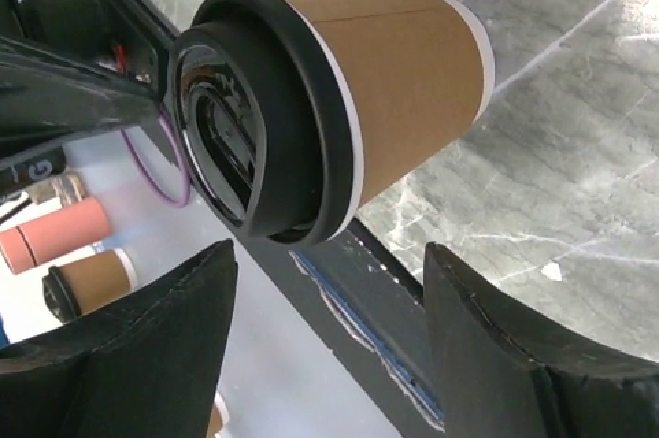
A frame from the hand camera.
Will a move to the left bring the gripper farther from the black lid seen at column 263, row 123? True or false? False.
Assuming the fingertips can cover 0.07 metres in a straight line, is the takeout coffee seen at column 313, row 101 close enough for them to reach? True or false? True.
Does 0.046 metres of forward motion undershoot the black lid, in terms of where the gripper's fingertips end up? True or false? False.
